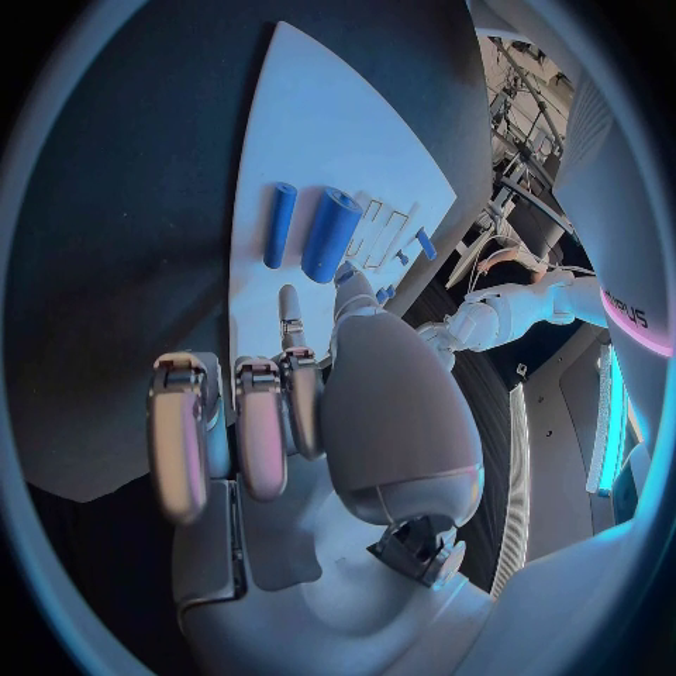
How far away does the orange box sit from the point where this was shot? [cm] I don't see the orange box anywhere in the frame.
